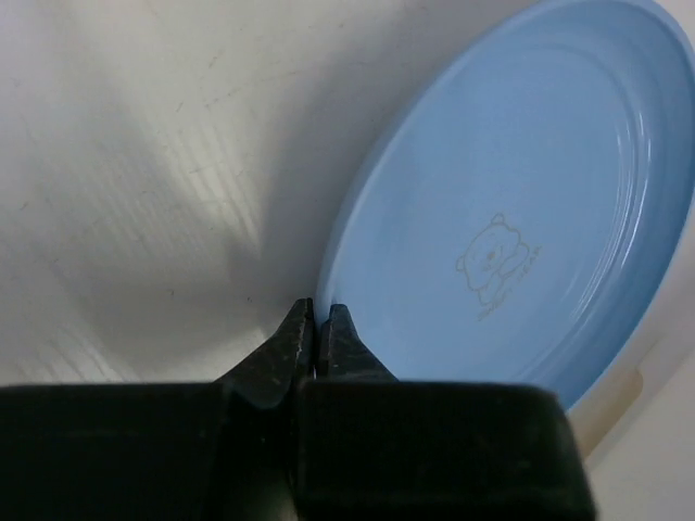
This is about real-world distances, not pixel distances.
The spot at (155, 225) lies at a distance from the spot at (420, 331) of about 4.3 inches.
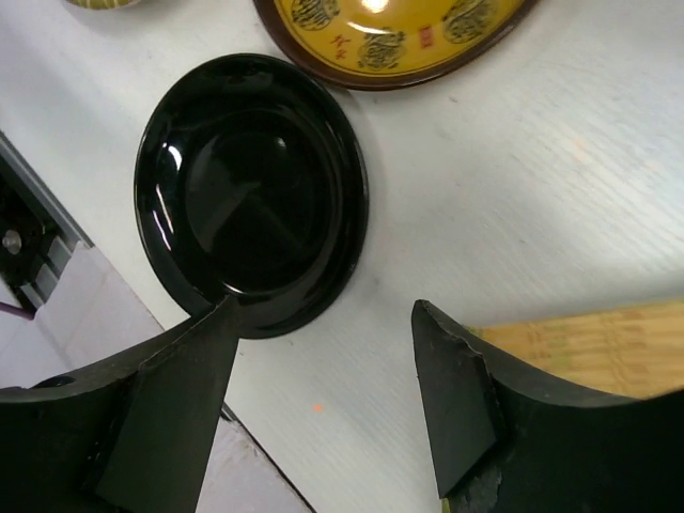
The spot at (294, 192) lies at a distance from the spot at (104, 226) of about 6.3 inches.
